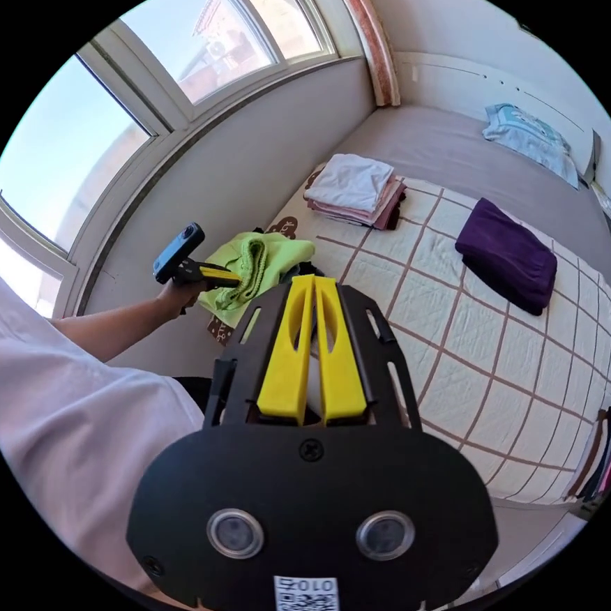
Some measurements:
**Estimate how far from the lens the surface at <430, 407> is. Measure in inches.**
I'd estimate 13.9in.

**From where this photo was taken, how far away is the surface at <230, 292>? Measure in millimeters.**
Estimated at 423mm.

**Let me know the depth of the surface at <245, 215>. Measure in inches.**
I'd estimate 23.7in.

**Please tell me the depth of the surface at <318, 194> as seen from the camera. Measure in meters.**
The depth is 0.536m.

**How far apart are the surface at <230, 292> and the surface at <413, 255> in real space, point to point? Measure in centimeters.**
It comes to 48.7cm.

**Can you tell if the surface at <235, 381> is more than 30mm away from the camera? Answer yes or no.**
yes

